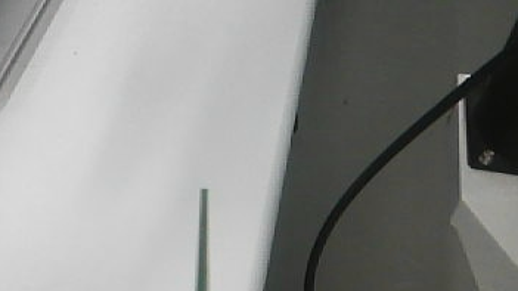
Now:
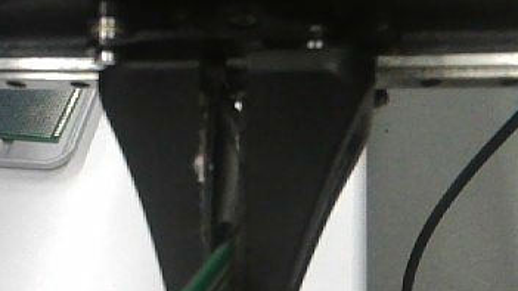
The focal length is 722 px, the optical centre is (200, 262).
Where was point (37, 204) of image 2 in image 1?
out of view
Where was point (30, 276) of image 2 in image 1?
out of view
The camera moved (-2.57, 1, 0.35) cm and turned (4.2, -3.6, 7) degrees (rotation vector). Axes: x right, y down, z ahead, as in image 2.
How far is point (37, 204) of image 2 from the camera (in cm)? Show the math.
Match in image 1: out of view, so can't triangulate
Estimated depth ≈ 44.3 cm
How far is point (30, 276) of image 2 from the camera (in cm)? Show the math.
Match in image 1: out of view, so can't triangulate
Estimated depth ≈ 40.6 cm
